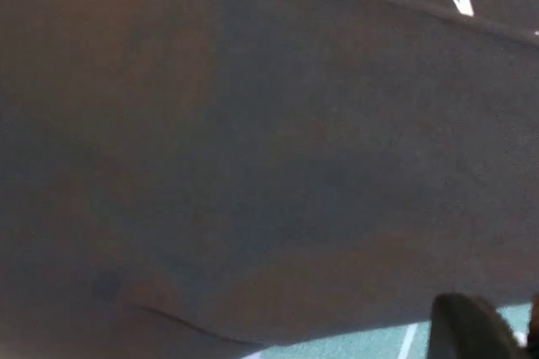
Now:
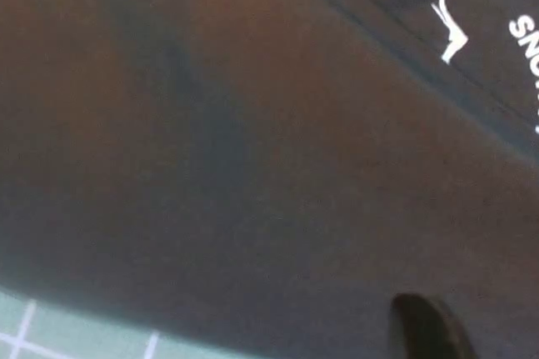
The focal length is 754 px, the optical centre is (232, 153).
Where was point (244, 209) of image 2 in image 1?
[277, 31]
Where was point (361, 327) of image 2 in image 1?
[397, 153]
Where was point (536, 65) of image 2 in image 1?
out of view
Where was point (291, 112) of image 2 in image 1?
out of view
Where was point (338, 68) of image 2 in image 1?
out of view
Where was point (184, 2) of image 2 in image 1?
out of view
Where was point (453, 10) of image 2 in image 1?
out of view
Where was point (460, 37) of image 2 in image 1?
out of view
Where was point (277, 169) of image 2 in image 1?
out of view
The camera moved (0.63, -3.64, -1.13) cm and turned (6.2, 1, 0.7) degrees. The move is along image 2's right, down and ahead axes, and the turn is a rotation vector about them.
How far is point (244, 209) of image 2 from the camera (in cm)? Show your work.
In image 1: (277, 31)
Lens distortion: small
With the camera's turn undone = (277, 31) rotated by (-6.2, -1, -0.7) degrees = (262, 113)
Shift in y = 113 - 209 = -96 px
Pixels from centre = 113 - 153 = -40 px
Depth = (focal length × move down - pixels from centre × move ahead) / shift = (754 × (-3.64) - (-40) × (-1.13)) / (-96) = (-2744.56 - 45.2) / (-96) = -2789.76 / (-96) = 29.1 cm
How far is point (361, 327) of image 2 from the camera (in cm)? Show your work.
In image 1: (397, 153)
Lens distortion: small
With the camera's turn undone = (397, 153) rotated by (-6.2, -1, -0.7) degrees = (385, 233)
Shift in y = 233 - 327 = -94 px
Pixels from centre = 233 - 153 = 80 px
Depth = (focal length × move down - pixels from centre × move ahead) / shift = (754 × (-3.64) - 80 × (-1.13)) / (-94) = (-2744.56 - (-90.4)) / (-94) = -2654.16 / (-94) = 28.2 cm
